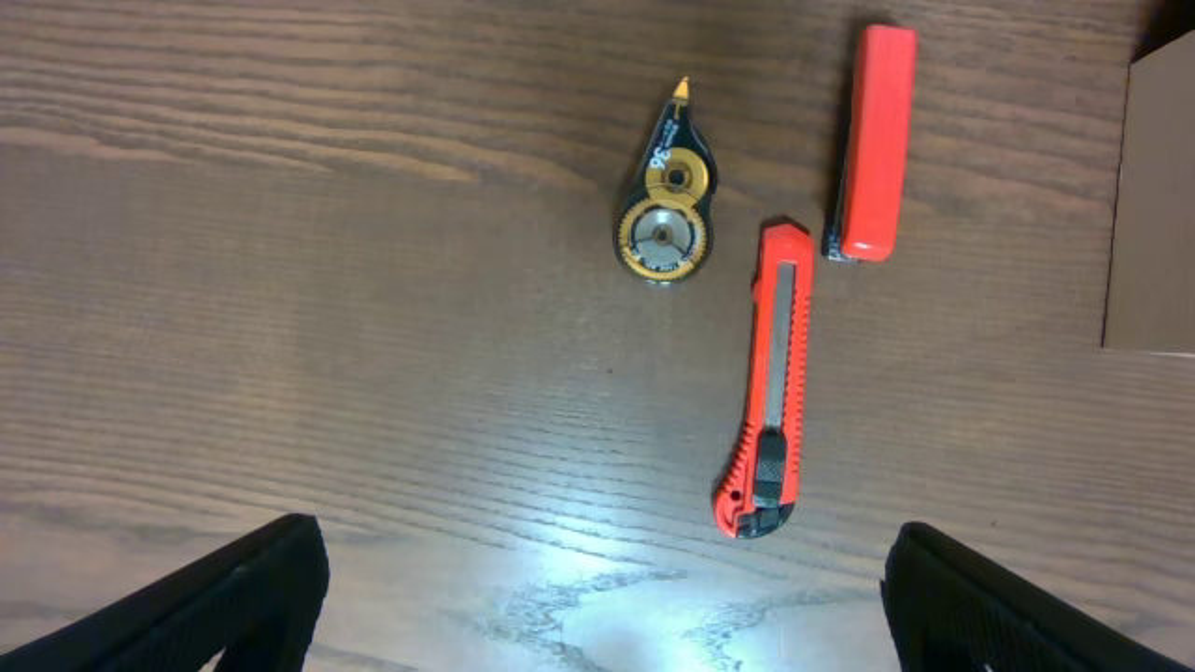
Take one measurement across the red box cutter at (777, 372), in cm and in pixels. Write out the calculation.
True size ≈ 14.4 cm
Endpoints: (748, 535), (803, 232)
Size in pixels = √((803 - 748)² + (535 - 232)²) = 308 px
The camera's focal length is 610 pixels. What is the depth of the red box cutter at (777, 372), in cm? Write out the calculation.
Depth = focal length · true size / size in pixels = 610 · 14.4 / 308 = 28.5 cm
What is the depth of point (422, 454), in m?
0.306
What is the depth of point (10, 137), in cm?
32.0
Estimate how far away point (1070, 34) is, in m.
0.282
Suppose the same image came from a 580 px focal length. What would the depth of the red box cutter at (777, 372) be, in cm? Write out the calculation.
Depth = focal length · true size / size in pixels = 580 · 14.4 / 308 = 27.1 cm
